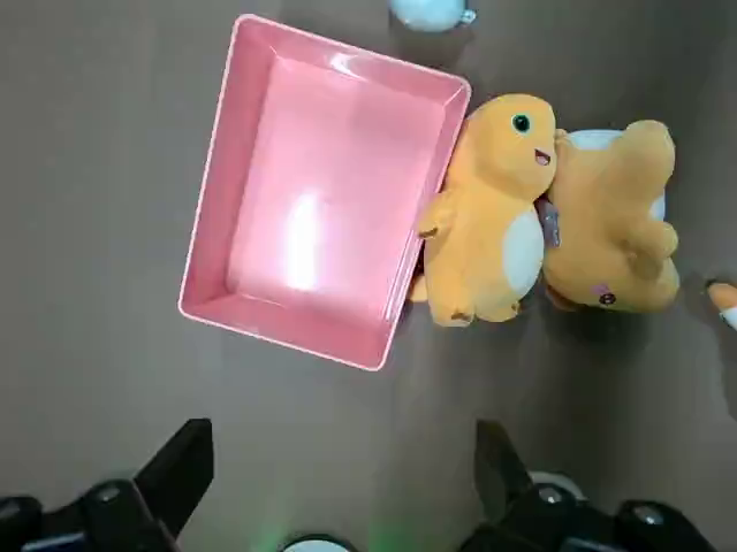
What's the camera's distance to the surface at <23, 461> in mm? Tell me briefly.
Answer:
658 mm from the camera.
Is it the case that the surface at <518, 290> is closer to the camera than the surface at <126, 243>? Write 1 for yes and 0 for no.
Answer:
1
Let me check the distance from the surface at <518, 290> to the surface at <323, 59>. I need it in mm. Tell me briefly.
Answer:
The distance is about 330 mm.
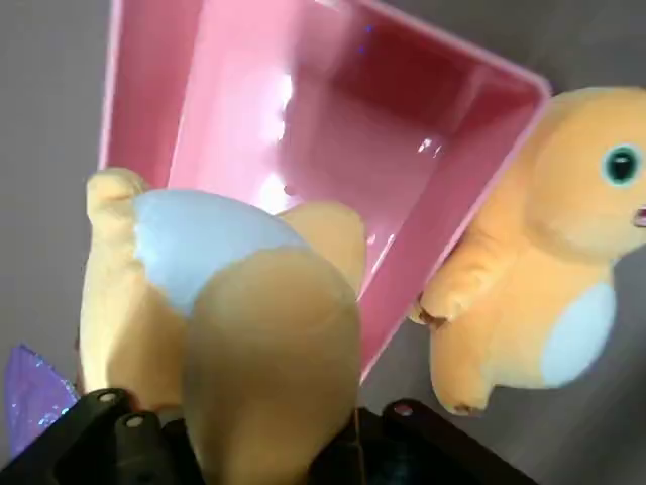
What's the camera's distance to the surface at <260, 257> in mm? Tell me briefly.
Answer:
115 mm from the camera.
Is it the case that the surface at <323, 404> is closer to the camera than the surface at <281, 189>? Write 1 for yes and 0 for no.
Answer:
1
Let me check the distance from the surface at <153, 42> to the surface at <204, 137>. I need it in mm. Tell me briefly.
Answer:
The distance is about 98 mm.
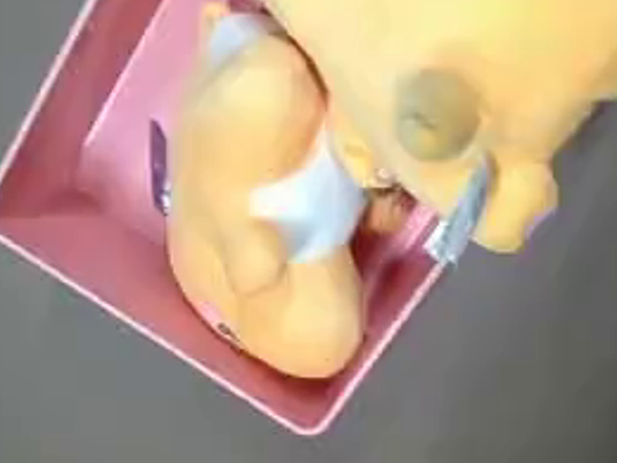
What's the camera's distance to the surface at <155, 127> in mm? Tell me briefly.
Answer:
620 mm from the camera.
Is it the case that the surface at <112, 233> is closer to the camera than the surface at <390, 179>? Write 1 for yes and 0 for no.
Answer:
0
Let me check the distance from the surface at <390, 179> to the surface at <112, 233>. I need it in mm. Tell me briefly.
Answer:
The distance is about 217 mm.
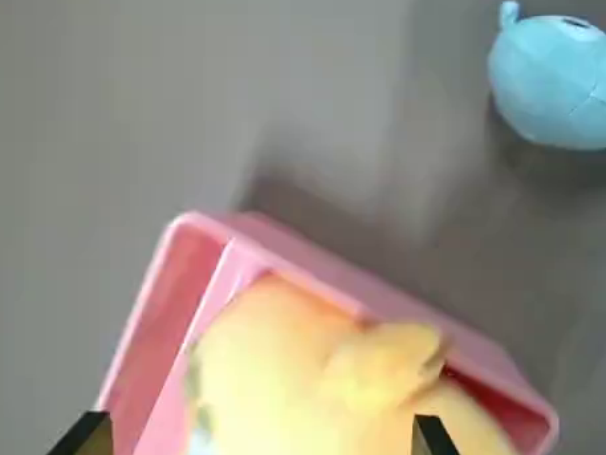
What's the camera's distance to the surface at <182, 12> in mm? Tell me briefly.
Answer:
357 mm from the camera.
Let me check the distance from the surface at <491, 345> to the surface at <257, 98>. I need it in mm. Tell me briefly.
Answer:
The distance is about 226 mm.
